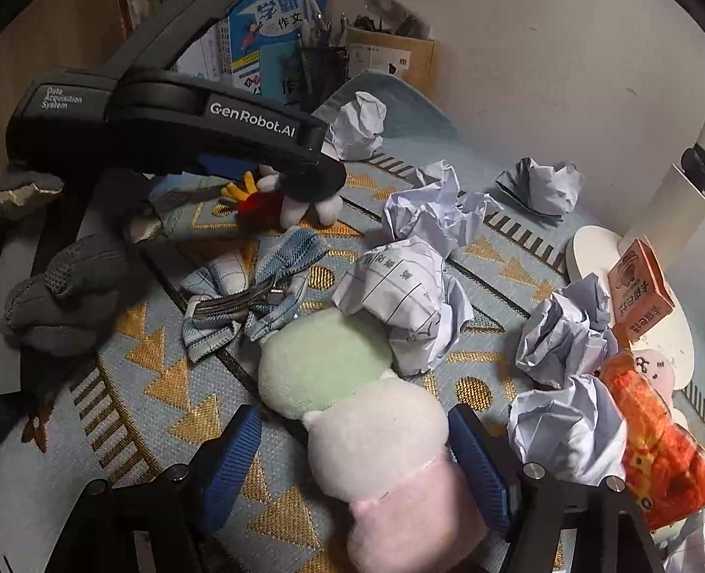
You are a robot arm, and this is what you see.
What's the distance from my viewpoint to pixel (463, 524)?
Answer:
The camera is 2.7 in from pixel (463, 524).
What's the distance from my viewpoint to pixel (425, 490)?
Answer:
The camera is 3.0 in from pixel (425, 490).
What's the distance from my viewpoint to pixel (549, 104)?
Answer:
The camera is 8.4 in from pixel (549, 104).
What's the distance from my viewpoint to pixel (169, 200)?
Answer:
The camera is 8.6 in from pixel (169, 200).
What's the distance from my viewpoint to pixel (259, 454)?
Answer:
The camera is 4.1 in from pixel (259, 454).
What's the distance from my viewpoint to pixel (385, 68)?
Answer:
The camera is 9.4 in from pixel (385, 68).
